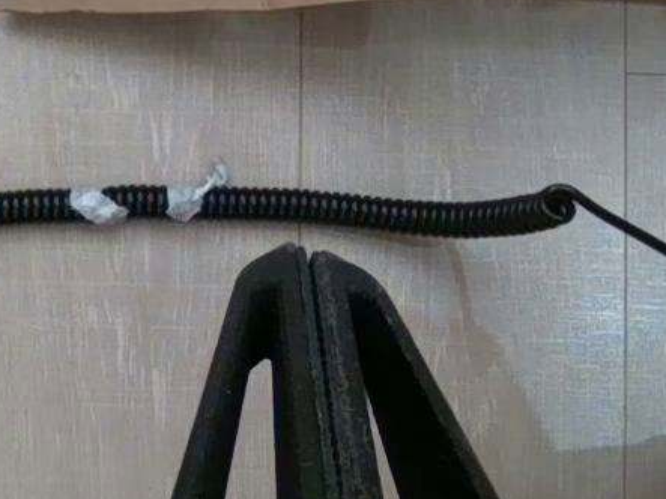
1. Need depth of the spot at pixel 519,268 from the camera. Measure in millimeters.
630
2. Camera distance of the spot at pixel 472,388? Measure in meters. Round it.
0.62
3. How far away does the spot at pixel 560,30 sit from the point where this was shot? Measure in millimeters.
645
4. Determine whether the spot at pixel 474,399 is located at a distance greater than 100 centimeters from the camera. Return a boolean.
False
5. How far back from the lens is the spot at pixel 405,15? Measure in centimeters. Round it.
63
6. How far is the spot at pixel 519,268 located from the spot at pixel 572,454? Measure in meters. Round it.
0.12
